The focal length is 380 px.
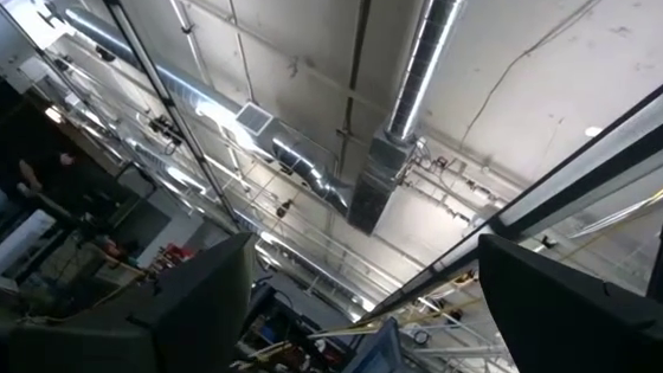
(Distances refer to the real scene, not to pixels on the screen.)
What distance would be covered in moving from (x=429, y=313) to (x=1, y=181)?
461.0 cm

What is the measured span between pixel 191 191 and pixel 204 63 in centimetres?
197.4

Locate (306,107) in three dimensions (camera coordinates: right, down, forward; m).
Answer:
(-0.210, -0.655, 3.161)

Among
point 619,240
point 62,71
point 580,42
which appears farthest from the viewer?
point 62,71

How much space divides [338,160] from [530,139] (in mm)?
1754

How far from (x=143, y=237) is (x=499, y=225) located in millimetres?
3875

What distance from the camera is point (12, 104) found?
12.890 ft

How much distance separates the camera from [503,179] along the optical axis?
101.38 inches

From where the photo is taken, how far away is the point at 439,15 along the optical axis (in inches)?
62.80

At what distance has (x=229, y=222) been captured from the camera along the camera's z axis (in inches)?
194.68

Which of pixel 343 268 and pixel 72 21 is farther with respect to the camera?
pixel 343 268

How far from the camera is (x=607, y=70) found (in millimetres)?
1704

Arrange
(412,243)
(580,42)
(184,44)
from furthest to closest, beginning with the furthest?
(412,243) → (184,44) → (580,42)

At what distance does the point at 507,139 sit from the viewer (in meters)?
2.315

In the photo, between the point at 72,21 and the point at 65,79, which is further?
the point at 65,79

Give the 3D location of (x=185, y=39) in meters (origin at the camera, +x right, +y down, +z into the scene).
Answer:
(-1.272, -1.277, 3.305)

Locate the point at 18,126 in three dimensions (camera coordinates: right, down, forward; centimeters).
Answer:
(-323.4, -62.3, 391.5)

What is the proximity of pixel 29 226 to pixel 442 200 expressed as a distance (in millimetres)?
3273

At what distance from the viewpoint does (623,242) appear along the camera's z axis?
253.8 cm

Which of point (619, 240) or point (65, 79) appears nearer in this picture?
point (619, 240)

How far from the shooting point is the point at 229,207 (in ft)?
16.027

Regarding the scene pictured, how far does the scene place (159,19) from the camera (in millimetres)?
3276

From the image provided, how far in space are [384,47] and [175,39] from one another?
209.7cm
